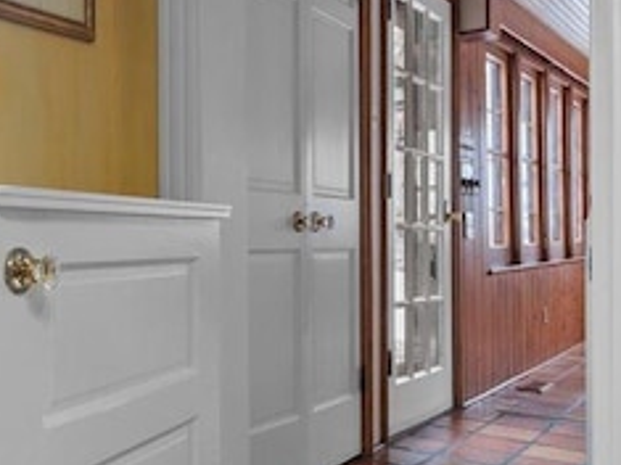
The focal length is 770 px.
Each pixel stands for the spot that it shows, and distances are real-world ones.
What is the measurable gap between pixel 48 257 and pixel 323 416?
1.82m

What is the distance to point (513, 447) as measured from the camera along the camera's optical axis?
3.34 metres

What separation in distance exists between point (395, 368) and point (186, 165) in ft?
6.11

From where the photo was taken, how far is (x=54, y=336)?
3.89 ft

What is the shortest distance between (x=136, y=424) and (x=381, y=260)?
1.92 m

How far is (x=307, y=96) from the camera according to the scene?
2.72 m

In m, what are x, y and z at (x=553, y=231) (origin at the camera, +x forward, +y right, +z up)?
(6.07, 1.68, 0.00)

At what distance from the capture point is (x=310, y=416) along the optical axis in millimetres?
2692

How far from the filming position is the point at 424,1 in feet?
12.4

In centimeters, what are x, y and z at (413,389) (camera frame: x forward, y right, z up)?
(356, 42, -70)

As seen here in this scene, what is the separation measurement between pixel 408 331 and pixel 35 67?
2310mm

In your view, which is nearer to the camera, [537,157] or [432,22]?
[432,22]

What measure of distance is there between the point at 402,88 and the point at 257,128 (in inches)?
51.1

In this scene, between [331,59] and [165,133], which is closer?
[165,133]

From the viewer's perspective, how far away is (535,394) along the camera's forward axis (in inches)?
176

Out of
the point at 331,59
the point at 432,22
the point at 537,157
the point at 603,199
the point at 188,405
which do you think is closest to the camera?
the point at 603,199

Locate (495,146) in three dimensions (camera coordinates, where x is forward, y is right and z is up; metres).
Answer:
(4.83, 1.02, 0.50)

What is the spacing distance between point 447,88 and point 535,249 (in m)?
1.92

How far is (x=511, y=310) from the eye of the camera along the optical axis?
4838 mm

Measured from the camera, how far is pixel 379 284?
10.5 ft

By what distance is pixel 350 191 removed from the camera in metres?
3.04

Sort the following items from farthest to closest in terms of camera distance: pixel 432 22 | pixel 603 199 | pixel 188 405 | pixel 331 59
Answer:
pixel 432 22 > pixel 331 59 > pixel 188 405 > pixel 603 199
